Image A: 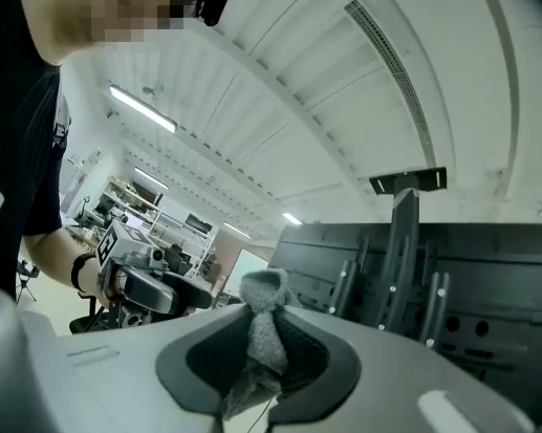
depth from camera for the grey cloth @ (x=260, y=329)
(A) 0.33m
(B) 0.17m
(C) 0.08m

C

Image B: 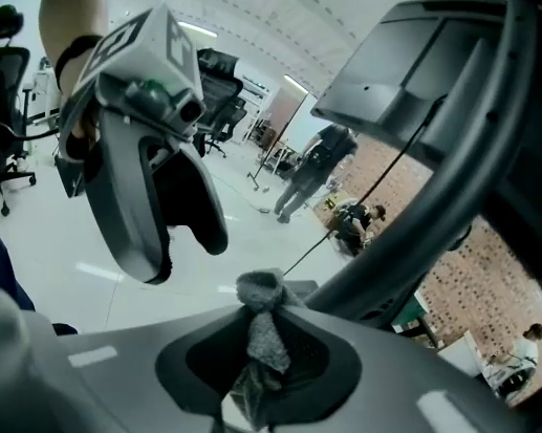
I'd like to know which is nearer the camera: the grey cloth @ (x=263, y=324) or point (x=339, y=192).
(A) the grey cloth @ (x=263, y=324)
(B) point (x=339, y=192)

A

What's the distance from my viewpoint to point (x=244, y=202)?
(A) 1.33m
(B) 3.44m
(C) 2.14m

C

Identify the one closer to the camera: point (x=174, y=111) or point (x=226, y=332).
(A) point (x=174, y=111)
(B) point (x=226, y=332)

B

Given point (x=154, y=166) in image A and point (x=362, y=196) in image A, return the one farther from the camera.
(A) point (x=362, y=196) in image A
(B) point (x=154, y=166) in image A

B

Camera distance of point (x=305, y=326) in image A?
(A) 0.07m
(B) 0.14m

A

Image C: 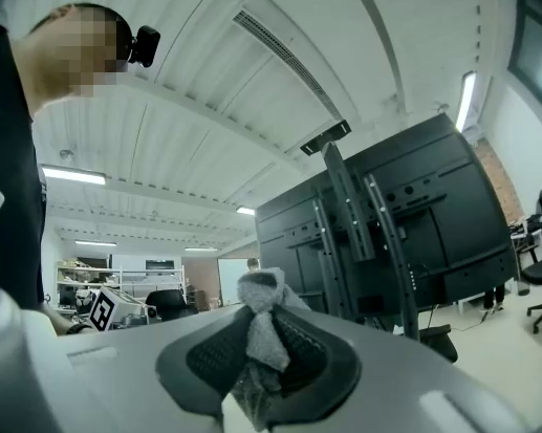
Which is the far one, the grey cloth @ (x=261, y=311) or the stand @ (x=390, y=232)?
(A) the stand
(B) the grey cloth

A

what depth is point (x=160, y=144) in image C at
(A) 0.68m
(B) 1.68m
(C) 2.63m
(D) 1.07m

B

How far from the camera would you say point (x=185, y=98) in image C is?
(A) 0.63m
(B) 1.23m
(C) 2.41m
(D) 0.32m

B

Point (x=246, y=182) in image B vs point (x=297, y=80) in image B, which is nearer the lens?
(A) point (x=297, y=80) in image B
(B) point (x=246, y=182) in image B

B

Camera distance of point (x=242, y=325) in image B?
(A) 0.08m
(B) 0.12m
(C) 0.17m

A

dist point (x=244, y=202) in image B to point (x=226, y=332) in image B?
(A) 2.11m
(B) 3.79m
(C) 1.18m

A

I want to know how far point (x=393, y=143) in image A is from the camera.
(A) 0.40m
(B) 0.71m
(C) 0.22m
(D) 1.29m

D

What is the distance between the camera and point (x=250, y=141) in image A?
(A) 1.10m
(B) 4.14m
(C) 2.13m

C

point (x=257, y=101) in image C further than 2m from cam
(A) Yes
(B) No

B

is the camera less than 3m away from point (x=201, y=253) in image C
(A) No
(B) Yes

A

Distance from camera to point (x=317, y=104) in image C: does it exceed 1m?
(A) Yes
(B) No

A

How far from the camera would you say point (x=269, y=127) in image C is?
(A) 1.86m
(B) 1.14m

A

